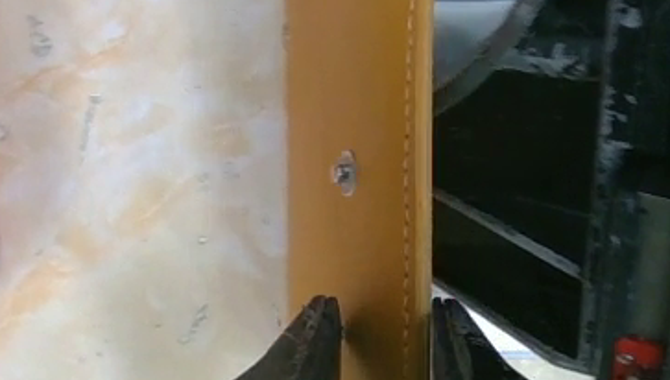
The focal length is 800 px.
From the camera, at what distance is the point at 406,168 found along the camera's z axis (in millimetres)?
131

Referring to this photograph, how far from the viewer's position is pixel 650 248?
0.118 meters

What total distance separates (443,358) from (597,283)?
0.029 m

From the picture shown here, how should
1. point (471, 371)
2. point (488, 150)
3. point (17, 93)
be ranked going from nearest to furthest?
point (471, 371), point (488, 150), point (17, 93)

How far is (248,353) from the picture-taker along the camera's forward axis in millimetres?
209

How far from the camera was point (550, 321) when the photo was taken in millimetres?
152

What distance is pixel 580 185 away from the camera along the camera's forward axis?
141 mm

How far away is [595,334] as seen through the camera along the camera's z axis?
13.3cm

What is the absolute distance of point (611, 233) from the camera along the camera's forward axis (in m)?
0.119

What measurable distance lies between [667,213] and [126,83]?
14.1 centimetres

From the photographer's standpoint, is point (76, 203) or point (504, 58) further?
point (76, 203)

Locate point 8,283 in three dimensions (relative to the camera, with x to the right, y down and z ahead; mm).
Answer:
(-81, 23, 202)

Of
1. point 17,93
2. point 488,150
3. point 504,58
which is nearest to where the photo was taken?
point 504,58

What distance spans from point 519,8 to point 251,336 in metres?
0.121

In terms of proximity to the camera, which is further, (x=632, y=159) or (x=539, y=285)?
(x=539, y=285)

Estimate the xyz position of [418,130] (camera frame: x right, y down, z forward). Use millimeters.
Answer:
(14, -10, 130)

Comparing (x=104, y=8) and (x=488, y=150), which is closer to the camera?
(x=488, y=150)

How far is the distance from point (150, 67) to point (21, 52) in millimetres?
31

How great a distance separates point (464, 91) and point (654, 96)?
0.038m

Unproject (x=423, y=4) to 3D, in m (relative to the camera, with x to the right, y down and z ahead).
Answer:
(0.015, -0.031, 0.133)

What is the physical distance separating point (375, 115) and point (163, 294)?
0.092 metres

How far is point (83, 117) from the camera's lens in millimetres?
206

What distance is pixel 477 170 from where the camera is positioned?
15.5 cm
